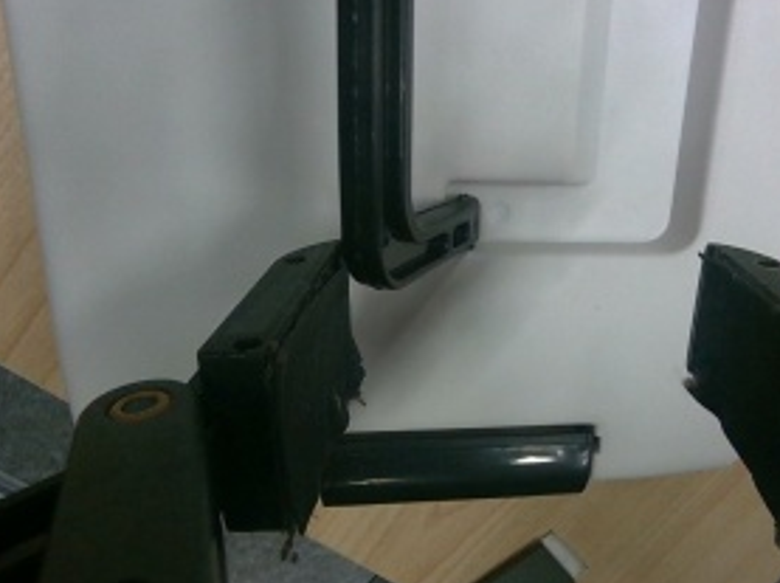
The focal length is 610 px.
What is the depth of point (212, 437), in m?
0.07
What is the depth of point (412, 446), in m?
0.15
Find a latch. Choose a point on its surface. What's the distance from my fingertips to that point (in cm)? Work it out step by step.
Where the fingertips would meet: at (519, 308), depth ≈ 11.4 cm
Latch: at (454, 466), depth ≈ 14.9 cm
Forward = object depth − fingertip depth = 14.9 − 11.4 = 3.5 cm
Right of the fingertips ≈ -1.3 cm
Down from the fingertips ≈ 4.1 cm
Straight-line distance = √(forward² + right² + down²) = √(3.5² + (-1.3)² + 4.1²) = 5.5 cm
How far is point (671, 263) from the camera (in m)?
0.14
